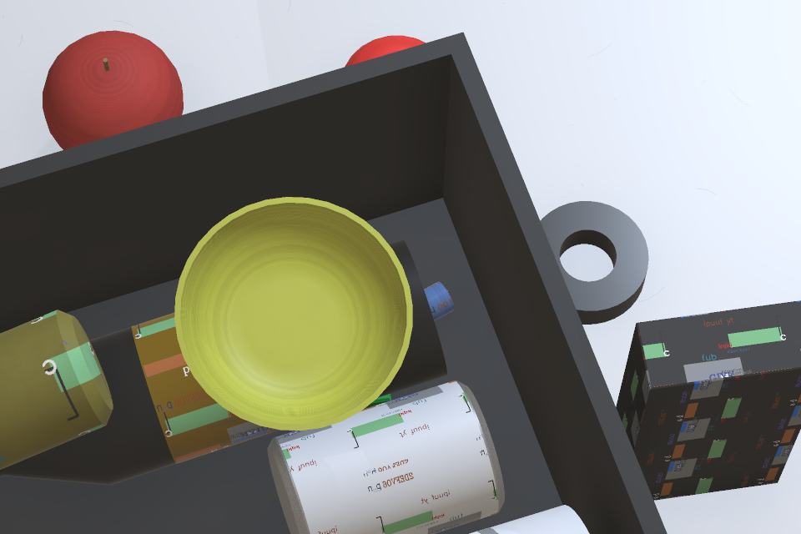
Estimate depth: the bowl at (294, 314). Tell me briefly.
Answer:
1.30 meters.
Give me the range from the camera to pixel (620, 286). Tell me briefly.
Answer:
Pixel (620, 286) sits about 1.42 meters away.
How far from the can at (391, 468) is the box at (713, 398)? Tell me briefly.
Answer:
Roughly 0.17 meters in a straight line.
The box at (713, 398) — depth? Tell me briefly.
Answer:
That's 1.25 meters.
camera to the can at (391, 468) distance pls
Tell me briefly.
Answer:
1.31 meters from the camera.
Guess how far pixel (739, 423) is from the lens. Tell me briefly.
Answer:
Maybe 1.29 meters.
